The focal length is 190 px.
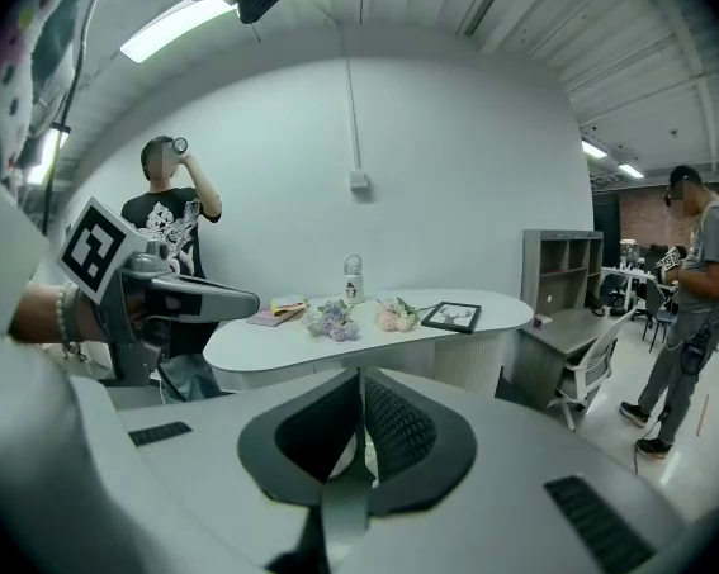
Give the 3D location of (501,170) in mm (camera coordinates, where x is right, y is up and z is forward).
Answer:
(816, 668, 827)

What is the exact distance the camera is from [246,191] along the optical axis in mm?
870

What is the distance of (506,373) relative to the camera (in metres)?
1.12

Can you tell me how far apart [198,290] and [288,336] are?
47.7cm

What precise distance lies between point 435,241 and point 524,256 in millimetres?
611

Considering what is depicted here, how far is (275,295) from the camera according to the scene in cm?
99.0

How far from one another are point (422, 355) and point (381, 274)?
0.56 m

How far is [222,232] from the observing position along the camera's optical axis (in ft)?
3.00

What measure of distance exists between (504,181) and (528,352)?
3.567 ft

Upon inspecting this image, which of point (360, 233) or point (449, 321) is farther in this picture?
point (360, 233)

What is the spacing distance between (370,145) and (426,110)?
0.39 meters

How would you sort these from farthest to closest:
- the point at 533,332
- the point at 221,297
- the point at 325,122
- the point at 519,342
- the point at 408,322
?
the point at 519,342, the point at 533,332, the point at 325,122, the point at 408,322, the point at 221,297

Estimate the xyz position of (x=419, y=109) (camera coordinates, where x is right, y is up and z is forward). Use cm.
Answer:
(31.3, 95.4, 76.3)

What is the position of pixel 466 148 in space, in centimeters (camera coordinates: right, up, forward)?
(57.7, 75.2, 80.8)

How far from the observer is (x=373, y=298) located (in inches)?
34.02

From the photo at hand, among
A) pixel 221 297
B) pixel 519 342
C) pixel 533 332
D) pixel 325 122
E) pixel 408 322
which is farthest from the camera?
pixel 519 342

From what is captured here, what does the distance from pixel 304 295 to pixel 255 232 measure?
16.84 inches

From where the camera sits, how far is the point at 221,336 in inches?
23.32

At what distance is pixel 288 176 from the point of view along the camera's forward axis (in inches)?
33.70

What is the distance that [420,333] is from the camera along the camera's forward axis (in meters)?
0.51

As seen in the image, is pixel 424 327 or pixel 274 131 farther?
pixel 274 131

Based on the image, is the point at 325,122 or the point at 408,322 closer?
the point at 408,322

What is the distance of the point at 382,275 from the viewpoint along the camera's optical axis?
966 mm
